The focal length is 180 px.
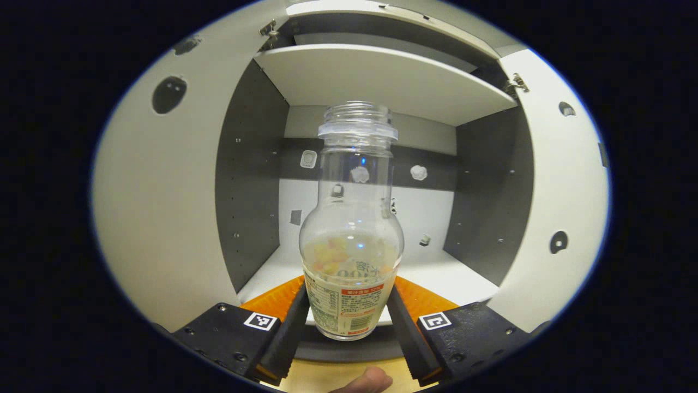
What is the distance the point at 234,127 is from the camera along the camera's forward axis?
0.184 m

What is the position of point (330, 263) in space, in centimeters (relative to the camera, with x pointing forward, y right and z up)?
(8.3, -0.9, -3.7)

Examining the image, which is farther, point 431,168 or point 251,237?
point 431,168

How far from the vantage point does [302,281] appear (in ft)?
0.409

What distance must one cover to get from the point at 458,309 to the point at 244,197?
30.6 centimetres

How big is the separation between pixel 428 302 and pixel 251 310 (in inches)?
4.43

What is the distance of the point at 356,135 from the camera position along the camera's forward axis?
0.257ft

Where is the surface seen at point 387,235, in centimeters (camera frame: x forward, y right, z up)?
(8.9, 2.1, -2.2)

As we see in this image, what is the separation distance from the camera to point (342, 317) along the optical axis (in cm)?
9.3

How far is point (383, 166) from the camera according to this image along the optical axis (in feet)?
0.280

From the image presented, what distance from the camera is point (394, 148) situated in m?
0.418

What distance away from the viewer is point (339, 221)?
0.086 metres

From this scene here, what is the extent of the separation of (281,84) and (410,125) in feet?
1.134

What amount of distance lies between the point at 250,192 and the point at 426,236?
0.456m

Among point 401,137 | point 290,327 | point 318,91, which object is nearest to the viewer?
point 290,327

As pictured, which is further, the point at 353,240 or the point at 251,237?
the point at 251,237

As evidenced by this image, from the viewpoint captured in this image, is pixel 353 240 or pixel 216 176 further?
pixel 216 176

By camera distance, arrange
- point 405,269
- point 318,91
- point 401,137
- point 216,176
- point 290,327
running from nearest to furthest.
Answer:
point 290,327 → point 216,176 → point 318,91 → point 405,269 → point 401,137

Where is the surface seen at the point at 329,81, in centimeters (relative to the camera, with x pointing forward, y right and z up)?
(27.3, -3.7, 26.7)

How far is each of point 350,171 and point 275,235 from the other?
386 mm

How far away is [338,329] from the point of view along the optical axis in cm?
10.2

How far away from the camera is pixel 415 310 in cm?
8.2

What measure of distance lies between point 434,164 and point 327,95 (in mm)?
342
